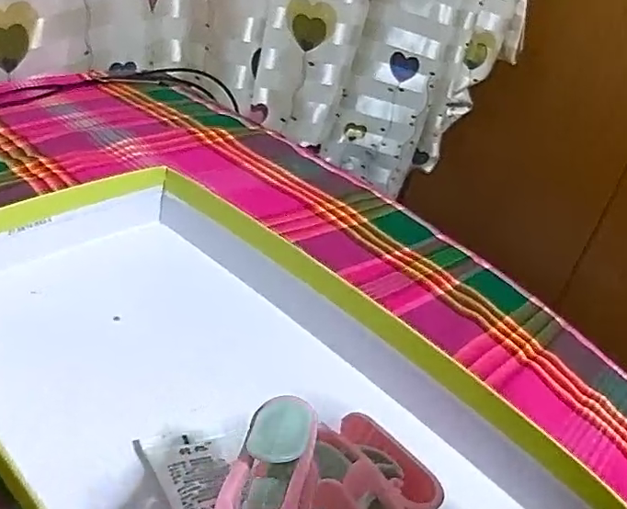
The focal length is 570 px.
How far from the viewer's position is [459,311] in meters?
0.311

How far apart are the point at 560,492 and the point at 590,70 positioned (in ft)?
2.929

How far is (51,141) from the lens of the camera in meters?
0.380

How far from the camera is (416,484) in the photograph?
17.9 centimetres

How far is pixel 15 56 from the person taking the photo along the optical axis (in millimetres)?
496

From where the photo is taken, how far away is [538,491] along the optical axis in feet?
0.647

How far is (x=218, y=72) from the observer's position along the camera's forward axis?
68.2 centimetres

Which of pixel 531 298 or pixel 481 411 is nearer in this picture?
pixel 481 411

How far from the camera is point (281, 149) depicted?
1.484 ft

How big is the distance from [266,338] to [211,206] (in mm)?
76

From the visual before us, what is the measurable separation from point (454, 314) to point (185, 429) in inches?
6.78

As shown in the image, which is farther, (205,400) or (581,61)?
(581,61)

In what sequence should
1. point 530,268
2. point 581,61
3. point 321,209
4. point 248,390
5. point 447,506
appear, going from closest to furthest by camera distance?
1. point 447,506
2. point 248,390
3. point 321,209
4. point 581,61
5. point 530,268

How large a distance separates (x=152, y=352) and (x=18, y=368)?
0.055 meters

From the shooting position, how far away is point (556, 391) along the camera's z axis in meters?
0.276

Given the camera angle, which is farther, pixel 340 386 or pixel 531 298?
pixel 531 298

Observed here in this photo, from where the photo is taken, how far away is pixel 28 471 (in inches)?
6.27

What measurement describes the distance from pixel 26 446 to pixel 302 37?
2.258 feet

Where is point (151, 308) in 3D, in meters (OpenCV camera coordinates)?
(-0.071, 0.023, 0.243)

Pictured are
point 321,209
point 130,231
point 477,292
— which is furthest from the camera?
point 321,209

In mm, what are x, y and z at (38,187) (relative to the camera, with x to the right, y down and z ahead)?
(-165, -47, 319)

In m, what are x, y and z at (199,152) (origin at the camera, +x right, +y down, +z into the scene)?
(-0.082, -0.076, 0.409)

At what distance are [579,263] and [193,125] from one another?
2.614 ft
